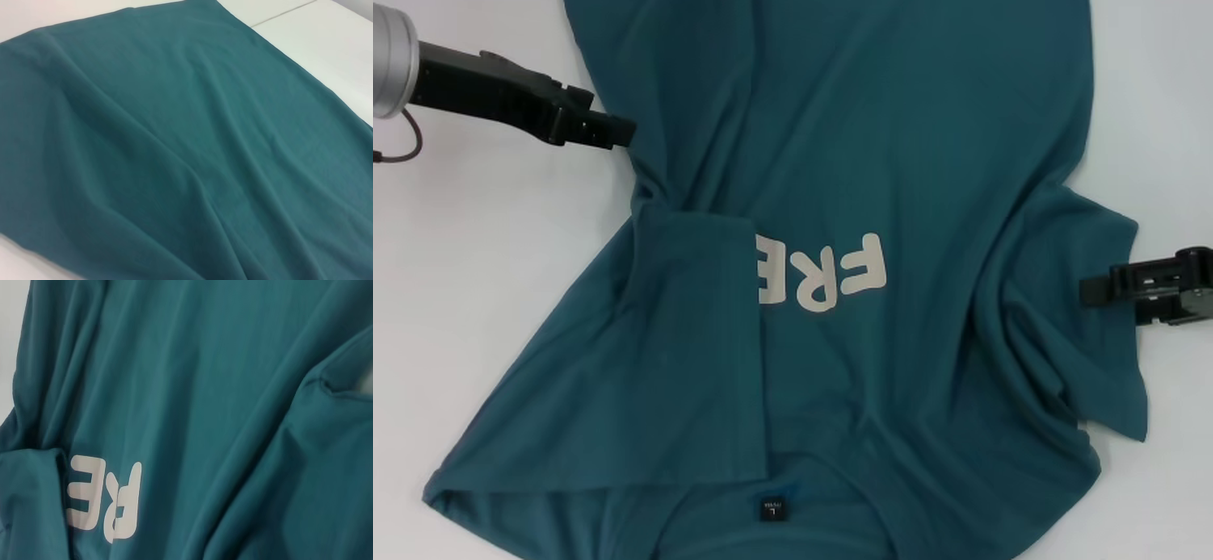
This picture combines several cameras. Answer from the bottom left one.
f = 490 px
The picture puts the shirt located at x=212, y=342 at a depth of 289 millimetres.
A straight line from the surface at x=73, y=466 to the shirt located at x=212, y=342 would be 150 millimetres long.
The distance from the surface at x=148, y=379 to the surface at x=165, y=410 is 34 millimetres.
The depth of the surface at x=165, y=410 is 306 millimetres.
The estimated depth of the surface at x=317, y=307 from the camera is 230 millimetres.
